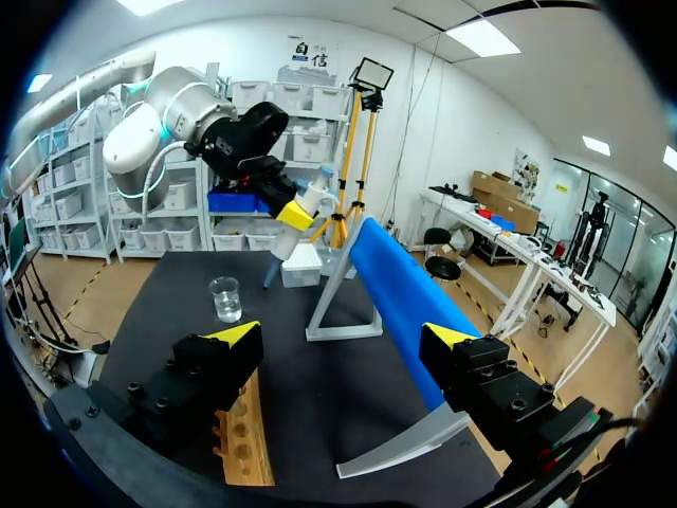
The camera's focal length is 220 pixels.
which is deeper the spot at pixel (x=435, y=319) or the spot at pixel (x=359, y=267) the spot at pixel (x=359, y=267)
Depth-wise, the spot at pixel (x=236, y=301) or the spot at pixel (x=380, y=187): which comes first? the spot at pixel (x=236, y=301)
What's the distance to the spot at pixel (x=485, y=304) from the camera position? 1.86 metres
What's the length of the vector from the spot at pixel (x=475, y=238) to the spot at pixel (x=359, y=267)? 3.19 metres
I'd like to know which is nearer the camera: the spot at pixel (x=339, y=234) or the spot at pixel (x=475, y=238). the spot at pixel (x=339, y=234)
The spot at pixel (x=435, y=319) from the spot at pixel (x=339, y=234), distance? 1.82 metres
